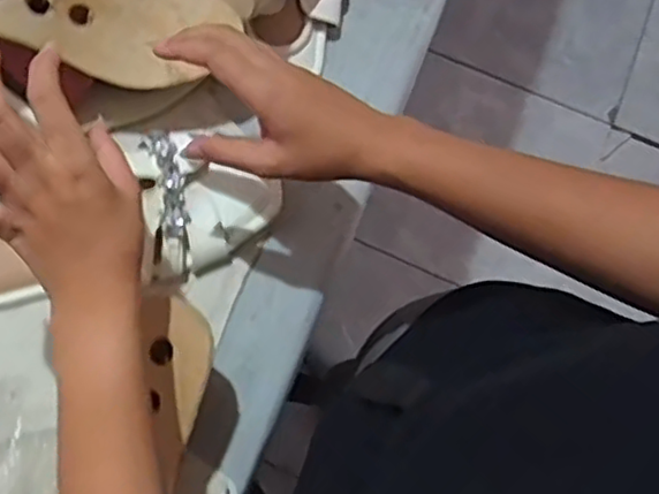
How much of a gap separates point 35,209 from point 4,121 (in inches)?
1.83

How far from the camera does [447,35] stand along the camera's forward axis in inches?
57.21

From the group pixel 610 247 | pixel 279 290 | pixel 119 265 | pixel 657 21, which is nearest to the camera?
pixel 119 265

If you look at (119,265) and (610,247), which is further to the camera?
(610,247)

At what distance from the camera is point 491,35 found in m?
1.467

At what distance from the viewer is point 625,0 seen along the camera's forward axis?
1513 mm

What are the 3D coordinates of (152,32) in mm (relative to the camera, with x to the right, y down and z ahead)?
(-123, -149, 491)

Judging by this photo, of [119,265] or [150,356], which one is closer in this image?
[119,265]

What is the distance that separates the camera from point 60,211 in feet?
1.143

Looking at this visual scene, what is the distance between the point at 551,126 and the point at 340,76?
97.1 cm

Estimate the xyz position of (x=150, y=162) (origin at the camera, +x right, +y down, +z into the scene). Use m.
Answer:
(-0.127, -0.059, 0.510)

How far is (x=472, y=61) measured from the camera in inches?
57.59

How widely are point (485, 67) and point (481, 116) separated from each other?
0.319ft

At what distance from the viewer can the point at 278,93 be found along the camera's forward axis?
1.325 ft

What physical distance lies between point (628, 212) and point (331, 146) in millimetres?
156

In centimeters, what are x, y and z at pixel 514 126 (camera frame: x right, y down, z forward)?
(34.8, -23.7, 147.2)

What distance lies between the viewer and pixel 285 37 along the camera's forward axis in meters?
0.568

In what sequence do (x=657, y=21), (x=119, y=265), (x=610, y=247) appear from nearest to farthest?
(x=119, y=265)
(x=610, y=247)
(x=657, y=21)

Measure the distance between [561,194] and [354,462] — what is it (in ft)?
0.581

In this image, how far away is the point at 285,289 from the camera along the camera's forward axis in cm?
54.0

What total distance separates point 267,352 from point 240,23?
0.231 meters

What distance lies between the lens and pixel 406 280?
132.4cm
